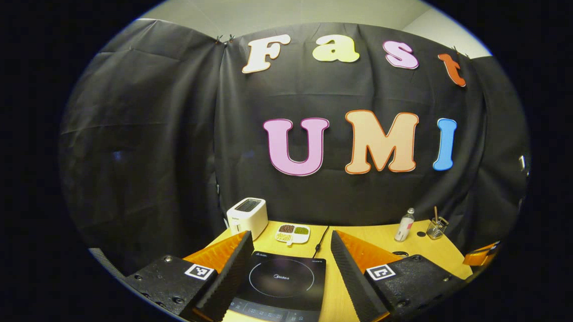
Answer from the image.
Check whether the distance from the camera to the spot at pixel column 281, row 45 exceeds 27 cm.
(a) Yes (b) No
a
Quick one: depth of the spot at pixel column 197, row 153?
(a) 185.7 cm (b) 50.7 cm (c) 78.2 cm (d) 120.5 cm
c
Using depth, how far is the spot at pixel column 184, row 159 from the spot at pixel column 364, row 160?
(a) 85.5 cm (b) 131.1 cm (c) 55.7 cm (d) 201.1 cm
a
